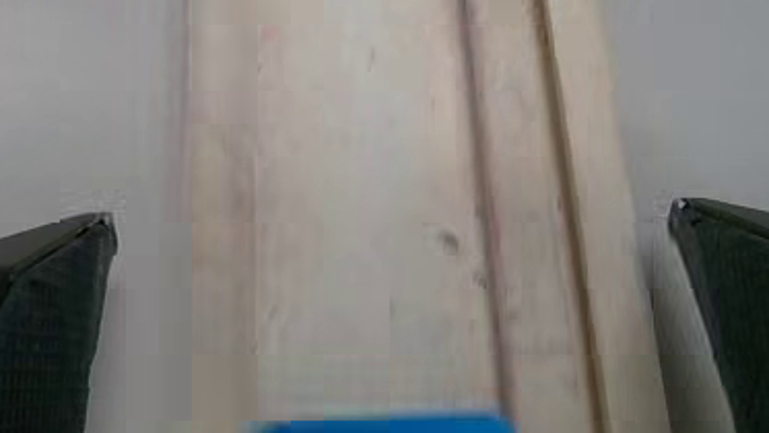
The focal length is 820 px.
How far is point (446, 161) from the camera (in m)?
0.11
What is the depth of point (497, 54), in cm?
11.5
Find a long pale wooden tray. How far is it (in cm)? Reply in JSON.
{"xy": [413, 221], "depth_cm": 10.9}
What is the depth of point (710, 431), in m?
0.10
